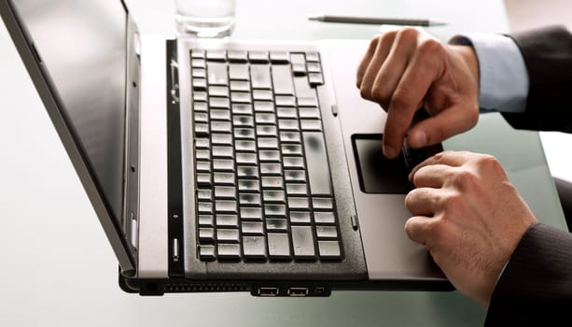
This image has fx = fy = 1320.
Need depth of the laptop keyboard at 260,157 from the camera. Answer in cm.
It's roughly 180.6 cm from the lens.
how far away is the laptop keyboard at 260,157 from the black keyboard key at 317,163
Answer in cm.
Roughly 7.9 cm.
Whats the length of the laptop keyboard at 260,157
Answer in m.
It measures roughly 0.286 m.
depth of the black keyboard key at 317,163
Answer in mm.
Maybe 1816 mm.
